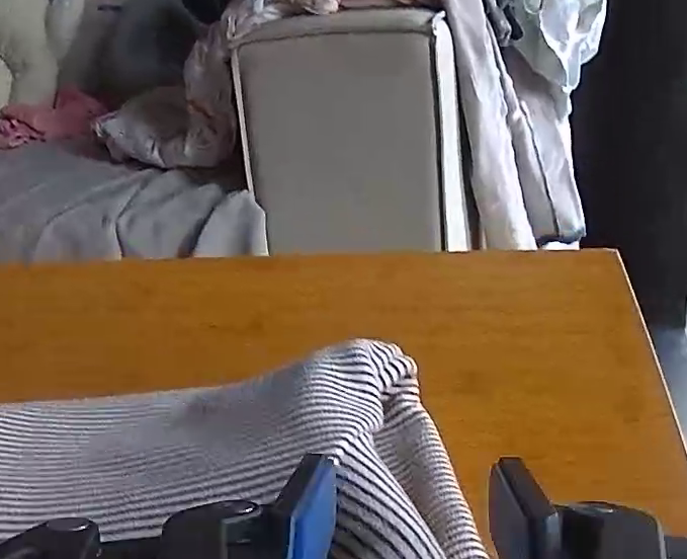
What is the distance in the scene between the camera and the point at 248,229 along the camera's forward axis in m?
0.90

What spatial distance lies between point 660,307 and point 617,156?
1.072ft

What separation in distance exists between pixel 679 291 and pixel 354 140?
846mm

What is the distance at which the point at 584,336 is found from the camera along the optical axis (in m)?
0.36

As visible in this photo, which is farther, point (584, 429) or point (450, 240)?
point (450, 240)

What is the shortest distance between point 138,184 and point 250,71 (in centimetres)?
26.1

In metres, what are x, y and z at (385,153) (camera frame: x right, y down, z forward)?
(0.047, -0.142, 0.841)

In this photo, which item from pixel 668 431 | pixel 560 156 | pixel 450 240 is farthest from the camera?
pixel 560 156

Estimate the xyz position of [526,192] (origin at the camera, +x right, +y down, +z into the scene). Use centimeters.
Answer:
(27.0, -12.9, 109.1)

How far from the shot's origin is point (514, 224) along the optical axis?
3.261 feet

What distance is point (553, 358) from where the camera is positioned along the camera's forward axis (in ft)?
1.14

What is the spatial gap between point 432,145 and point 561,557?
0.76m

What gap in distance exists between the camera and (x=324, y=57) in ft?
2.68

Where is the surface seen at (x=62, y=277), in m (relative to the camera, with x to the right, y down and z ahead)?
(-0.202, -0.002, 0.517)

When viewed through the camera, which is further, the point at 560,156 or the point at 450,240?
the point at 560,156

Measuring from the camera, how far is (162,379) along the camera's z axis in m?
0.37

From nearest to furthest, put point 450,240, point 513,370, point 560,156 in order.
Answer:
1. point 513,370
2. point 450,240
3. point 560,156

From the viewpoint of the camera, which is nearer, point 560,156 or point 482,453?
point 482,453

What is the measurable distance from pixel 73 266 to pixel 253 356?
8.69 inches

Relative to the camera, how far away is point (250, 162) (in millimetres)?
893

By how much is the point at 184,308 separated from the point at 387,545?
0.33 meters

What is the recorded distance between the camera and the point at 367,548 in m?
0.13

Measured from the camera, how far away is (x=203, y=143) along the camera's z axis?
98.4 cm
